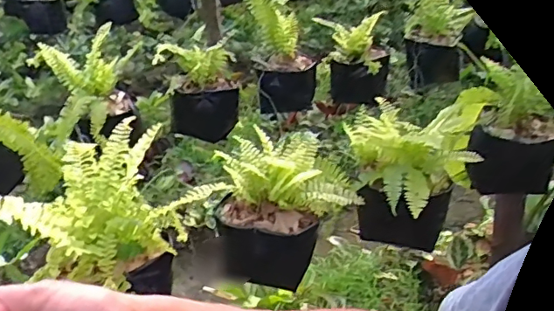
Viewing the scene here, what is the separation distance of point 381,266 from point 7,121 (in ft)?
4.107

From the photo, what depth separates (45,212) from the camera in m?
0.669

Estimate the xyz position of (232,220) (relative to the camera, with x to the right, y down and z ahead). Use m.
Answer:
(-0.066, 0.098, 0.808)

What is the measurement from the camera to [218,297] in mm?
1752

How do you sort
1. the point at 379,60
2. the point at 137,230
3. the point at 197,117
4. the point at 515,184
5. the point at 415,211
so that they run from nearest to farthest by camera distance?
the point at 137,230 → the point at 415,211 → the point at 515,184 → the point at 197,117 → the point at 379,60

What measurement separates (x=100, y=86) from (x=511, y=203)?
1.093m

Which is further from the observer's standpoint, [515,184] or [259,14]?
[259,14]

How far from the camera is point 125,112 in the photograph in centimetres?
114.3

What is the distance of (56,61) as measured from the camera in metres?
1.094

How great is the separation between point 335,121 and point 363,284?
1.159 meters

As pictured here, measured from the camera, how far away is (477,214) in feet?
7.543

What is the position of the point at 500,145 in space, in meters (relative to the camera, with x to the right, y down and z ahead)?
(0.400, -0.018, 0.965)

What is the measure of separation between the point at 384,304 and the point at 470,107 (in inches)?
30.34

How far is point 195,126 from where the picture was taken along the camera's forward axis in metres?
1.289

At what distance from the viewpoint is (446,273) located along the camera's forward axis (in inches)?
70.16

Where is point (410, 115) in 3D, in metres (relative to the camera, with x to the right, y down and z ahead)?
(0.704, -0.210, 2.846)

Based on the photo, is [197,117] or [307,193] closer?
[307,193]

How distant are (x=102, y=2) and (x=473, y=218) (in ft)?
5.745

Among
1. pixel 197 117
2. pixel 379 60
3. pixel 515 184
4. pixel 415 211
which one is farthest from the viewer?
pixel 379 60

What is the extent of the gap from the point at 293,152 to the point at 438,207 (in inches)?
11.38

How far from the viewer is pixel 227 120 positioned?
4.251ft

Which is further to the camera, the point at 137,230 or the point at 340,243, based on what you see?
the point at 340,243

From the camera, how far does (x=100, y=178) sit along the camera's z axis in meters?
0.703
